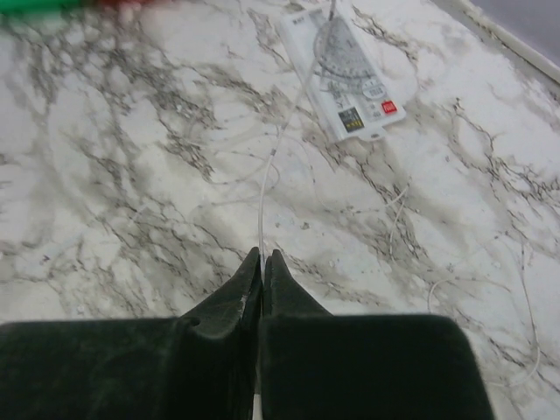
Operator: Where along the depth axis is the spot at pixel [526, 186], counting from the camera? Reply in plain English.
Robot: The spot at pixel [526, 186] is at a depth of 31.7 cm.
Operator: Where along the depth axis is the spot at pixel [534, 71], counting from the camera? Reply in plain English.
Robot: The spot at pixel [534, 71] is at a depth of 35.7 cm.
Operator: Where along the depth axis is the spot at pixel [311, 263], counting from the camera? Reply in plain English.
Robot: The spot at pixel [311, 263] is at a depth of 30.4 cm.
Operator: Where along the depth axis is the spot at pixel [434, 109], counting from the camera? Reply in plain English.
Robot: The spot at pixel [434, 109] is at a depth of 34.8 cm.
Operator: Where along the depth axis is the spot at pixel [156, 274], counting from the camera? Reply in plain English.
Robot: The spot at pixel [156, 274] is at a depth of 30.8 cm.
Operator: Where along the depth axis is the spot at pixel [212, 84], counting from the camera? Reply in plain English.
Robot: The spot at pixel [212, 84] is at a depth of 37.1 cm.
